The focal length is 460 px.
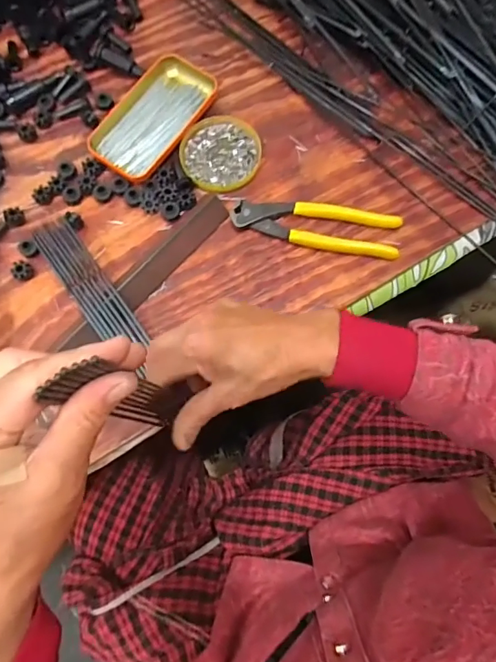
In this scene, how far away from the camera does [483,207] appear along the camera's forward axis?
1.566ft

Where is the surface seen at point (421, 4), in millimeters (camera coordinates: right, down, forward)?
(179, -335, 476)

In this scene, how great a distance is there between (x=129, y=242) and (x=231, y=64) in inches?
9.60

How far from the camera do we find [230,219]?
1.531ft

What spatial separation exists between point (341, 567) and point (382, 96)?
0.49 meters

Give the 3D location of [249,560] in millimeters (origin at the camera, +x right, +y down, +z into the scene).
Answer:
(2, 250, 503)

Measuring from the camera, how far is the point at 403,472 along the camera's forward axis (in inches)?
20.40

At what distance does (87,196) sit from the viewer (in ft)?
1.58

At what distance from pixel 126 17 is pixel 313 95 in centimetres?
24.5

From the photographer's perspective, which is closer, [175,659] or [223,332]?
[223,332]

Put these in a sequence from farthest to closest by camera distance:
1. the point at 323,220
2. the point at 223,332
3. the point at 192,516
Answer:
the point at 192,516
the point at 323,220
the point at 223,332

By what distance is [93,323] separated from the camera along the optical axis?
428 millimetres

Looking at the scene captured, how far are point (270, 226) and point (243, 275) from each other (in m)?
0.06

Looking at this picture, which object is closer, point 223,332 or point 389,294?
point 223,332

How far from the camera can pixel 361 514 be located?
1.625 ft

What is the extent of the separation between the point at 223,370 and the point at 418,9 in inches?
17.01

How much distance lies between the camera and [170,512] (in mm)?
576

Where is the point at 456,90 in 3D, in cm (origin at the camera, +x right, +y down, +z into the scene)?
(21.6, -24.8, 47.7)

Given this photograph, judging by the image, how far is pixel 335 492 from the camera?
52.0 centimetres

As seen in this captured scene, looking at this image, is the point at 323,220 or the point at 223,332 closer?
the point at 223,332

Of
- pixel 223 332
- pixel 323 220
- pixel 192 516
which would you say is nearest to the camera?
pixel 223 332

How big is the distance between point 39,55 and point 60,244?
0.885 ft

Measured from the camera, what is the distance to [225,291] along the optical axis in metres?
0.45
